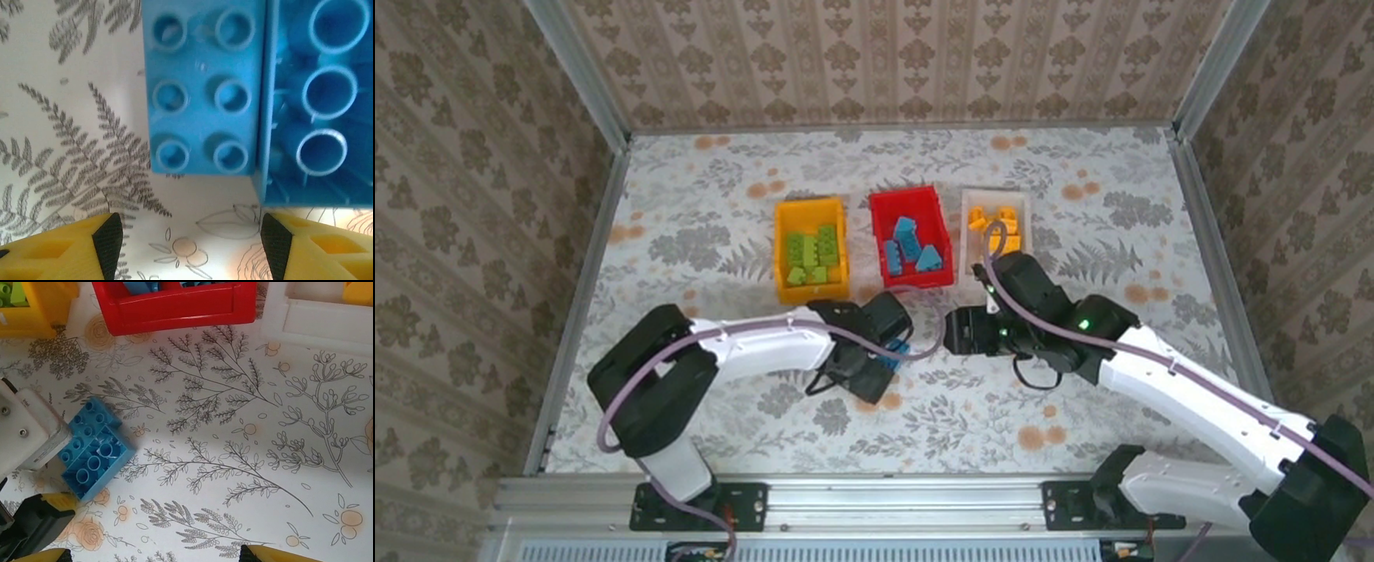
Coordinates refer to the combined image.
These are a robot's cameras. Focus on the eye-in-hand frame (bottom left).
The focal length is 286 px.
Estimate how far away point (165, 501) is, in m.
0.25
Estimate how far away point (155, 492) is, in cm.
25.0
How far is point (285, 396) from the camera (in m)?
0.22
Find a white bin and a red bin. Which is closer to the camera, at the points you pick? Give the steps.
White bin: at (333, 324), depth ~ 17.7 cm
Red bin: at (171, 309), depth ~ 21.7 cm
Compare the depths: 17.7 < 21.7
Closer to the camera: white bin
